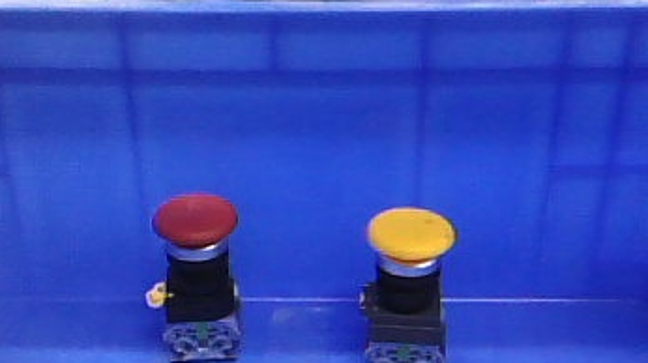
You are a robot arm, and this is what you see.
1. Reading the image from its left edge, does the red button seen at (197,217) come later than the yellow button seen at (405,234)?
No.
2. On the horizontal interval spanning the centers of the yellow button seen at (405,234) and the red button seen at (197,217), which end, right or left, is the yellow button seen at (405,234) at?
Right.
